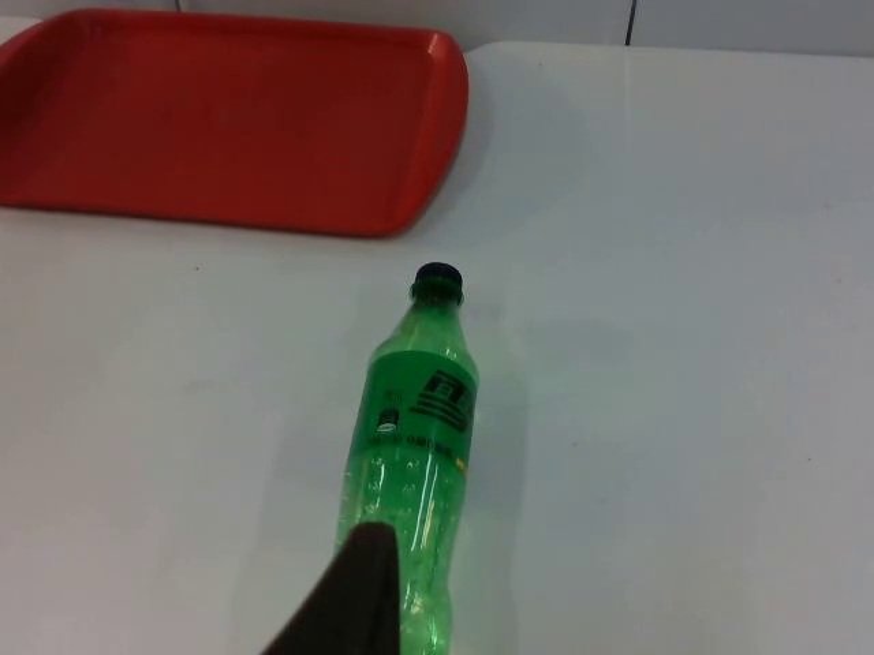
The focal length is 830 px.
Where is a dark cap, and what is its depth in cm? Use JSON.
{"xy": [437, 283], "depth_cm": 48.3}
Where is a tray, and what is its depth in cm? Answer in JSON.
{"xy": [234, 123], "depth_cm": 65.2}
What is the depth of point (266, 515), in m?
0.435
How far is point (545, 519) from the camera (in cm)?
43.1
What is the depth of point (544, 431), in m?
0.466
